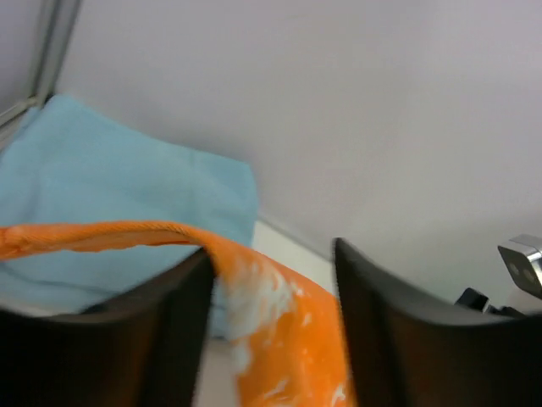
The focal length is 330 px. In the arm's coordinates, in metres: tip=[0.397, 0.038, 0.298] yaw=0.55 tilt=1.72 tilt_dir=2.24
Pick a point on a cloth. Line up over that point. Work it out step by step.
Cloth: pixel (74, 165)
Where the gripper would land: (255, 261)
Offset right in the picture ≈ -0.132 m
Offset up in the picture ≈ 0.237 m
Picture right, in the arm's axes = (cos(yaw), sin(yaw)) = (cos(0.55), sin(0.55)) = (0.853, 0.523)
Picture up, in the arm's axes = (-sin(yaw), cos(yaw)) = (-0.523, 0.853)
Move = offset right · picture right + offset up · picture up = -0.132 · (0.853, 0.523) + 0.237 · (-0.523, 0.853) = (-0.237, 0.133) m
New position = tip + move = (0.397, 0.038) + (-0.237, 0.133) = (0.160, 0.171) m
Distance to move = √((-0.237)² + 0.133²) = 0.272 m
Lined up to begin with (within 0.02 m)? 0.272 ≥ 0.02, so no
